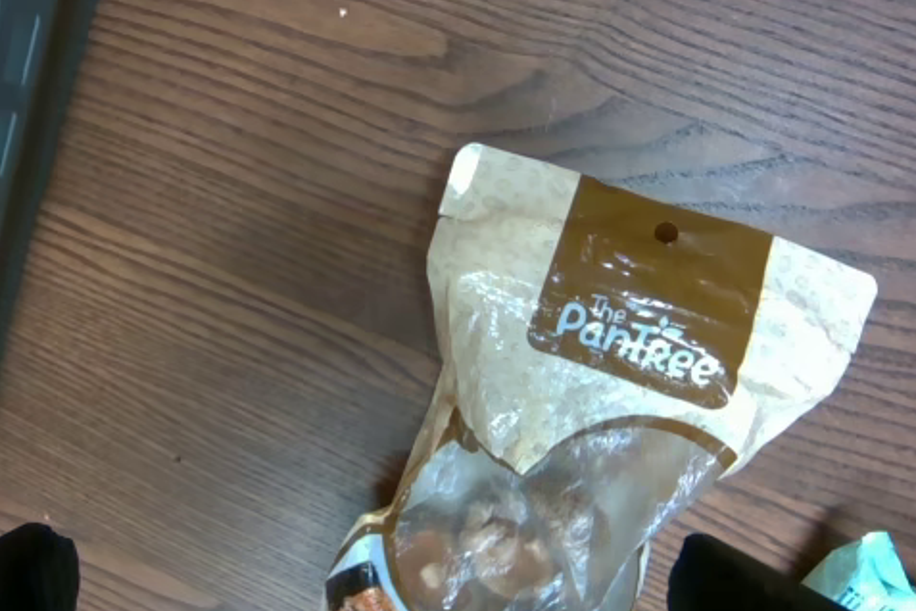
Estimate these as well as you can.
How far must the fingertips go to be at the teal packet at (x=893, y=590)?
About 23.5 cm from the teal packet at (x=893, y=590).

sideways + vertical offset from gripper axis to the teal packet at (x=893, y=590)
Move the gripper 19.0 cm to the right and 10.6 cm down.

